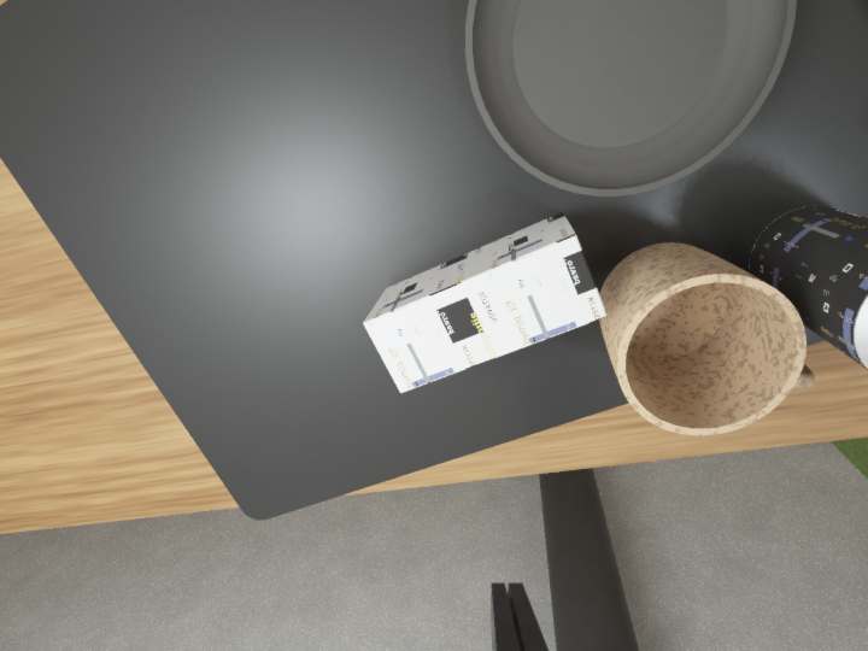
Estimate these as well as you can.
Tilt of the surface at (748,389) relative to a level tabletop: 89°
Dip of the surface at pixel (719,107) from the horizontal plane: 29°
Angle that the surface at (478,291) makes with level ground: 0°
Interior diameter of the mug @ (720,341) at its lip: 3.4 inches
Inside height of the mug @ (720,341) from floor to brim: 3.3 inches
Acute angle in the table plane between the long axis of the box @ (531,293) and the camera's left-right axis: 25°
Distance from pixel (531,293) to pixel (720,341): 5.9 inches
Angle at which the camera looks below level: 68°
